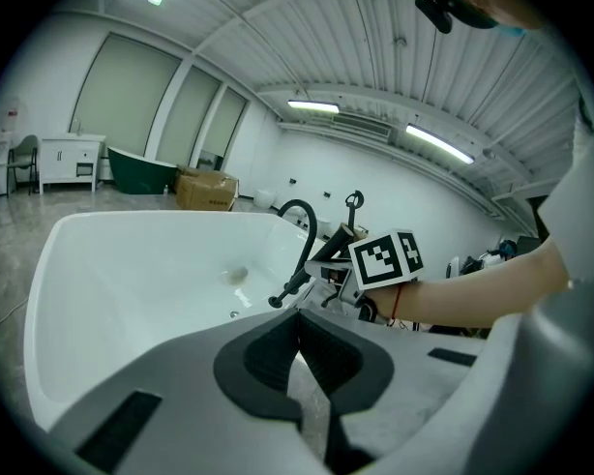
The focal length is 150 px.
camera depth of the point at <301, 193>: 3.98 metres
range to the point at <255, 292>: 1.02 metres
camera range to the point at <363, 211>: 3.28 metres
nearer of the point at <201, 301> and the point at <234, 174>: the point at <201, 301>
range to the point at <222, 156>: 3.22 metres
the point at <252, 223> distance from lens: 1.11 metres
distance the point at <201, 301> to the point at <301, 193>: 3.67 metres
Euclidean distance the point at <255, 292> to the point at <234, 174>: 3.61 metres
